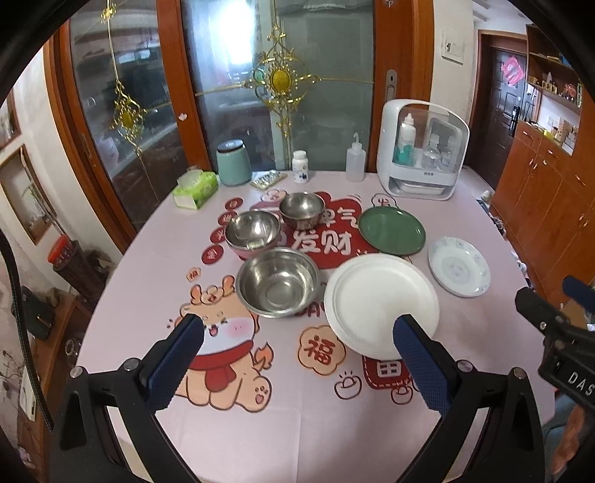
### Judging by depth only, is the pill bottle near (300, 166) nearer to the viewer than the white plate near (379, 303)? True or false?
false

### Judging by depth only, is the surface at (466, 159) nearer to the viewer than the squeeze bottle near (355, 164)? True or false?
false

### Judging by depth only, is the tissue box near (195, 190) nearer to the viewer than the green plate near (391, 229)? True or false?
false

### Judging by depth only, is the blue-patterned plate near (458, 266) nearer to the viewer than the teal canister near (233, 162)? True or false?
true

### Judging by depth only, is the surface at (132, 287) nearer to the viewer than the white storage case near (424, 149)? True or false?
true

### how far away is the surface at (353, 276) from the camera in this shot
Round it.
46 centimetres

